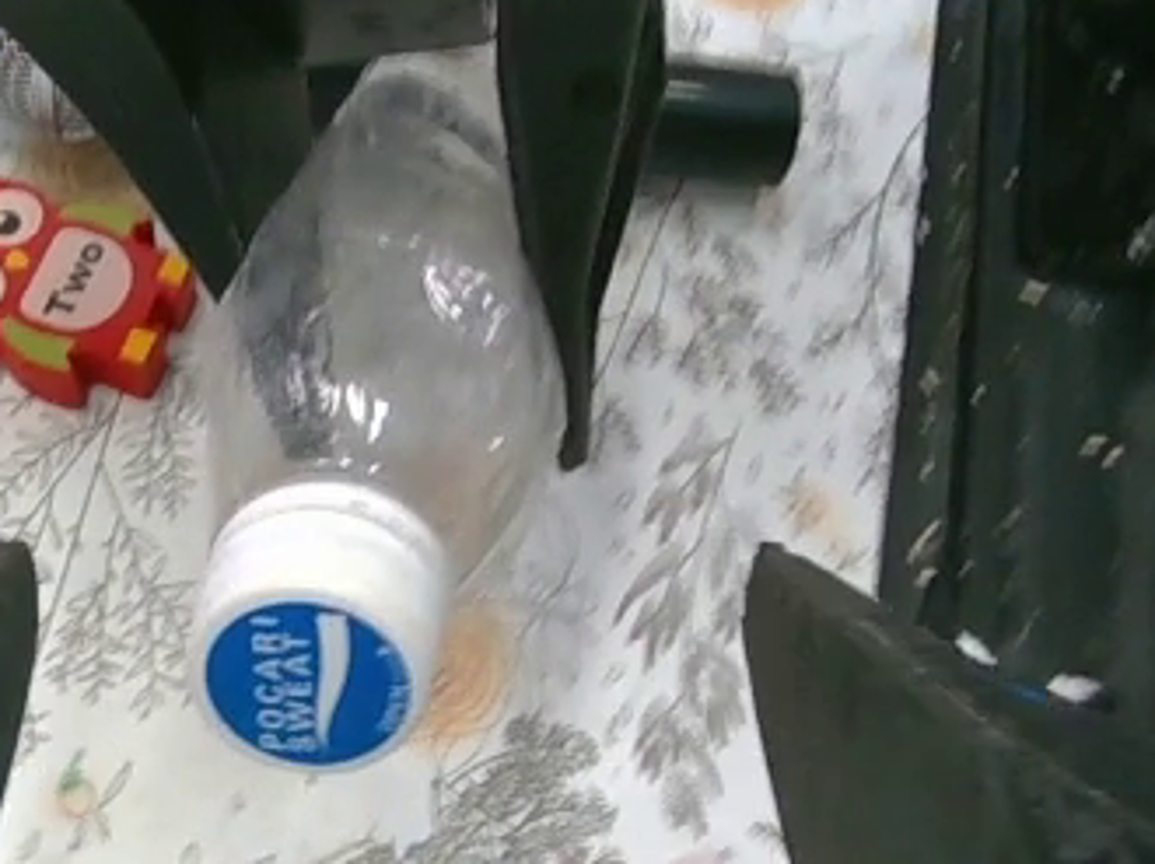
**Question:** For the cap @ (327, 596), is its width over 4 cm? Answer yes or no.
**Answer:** no

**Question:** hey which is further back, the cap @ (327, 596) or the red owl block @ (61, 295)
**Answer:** the red owl block

